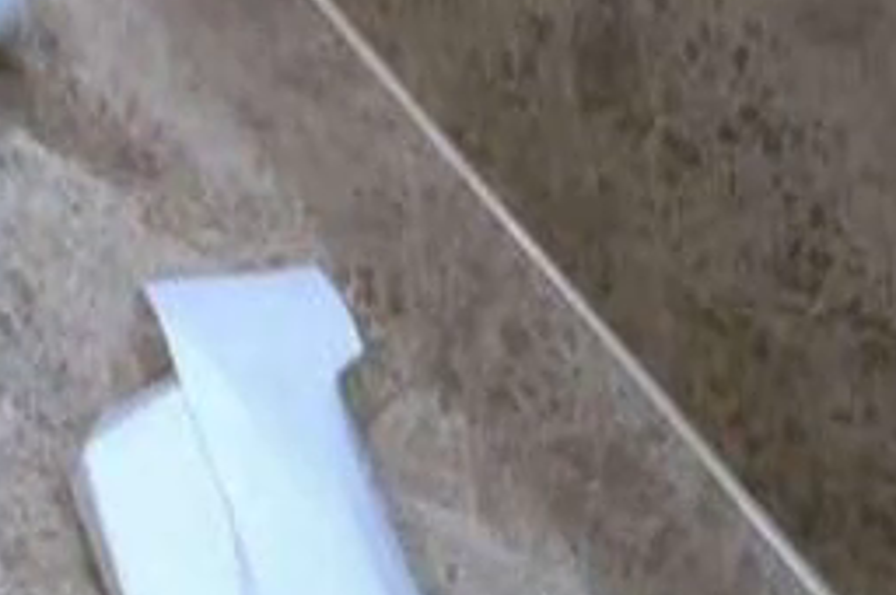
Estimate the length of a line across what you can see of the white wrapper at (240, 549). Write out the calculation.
True size ~ 6.1 cm
Edges: (111, 591), (384, 503)
Size in pixels = sqrt((384 - 111)**2 + (591 - 503)**2) = 287 px
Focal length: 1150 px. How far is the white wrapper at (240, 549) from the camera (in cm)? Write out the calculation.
Depth = focal length * true size / size in pixels = 1150 * 6.1 / 287 = 24.4 cm
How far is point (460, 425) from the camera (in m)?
0.293
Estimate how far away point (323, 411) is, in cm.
25.9
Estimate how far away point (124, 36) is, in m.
0.326
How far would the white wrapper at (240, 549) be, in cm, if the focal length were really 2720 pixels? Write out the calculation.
Depth = focal length * true size / size in pixels = 2720 * 6.1 / 287 = 57.8 cm
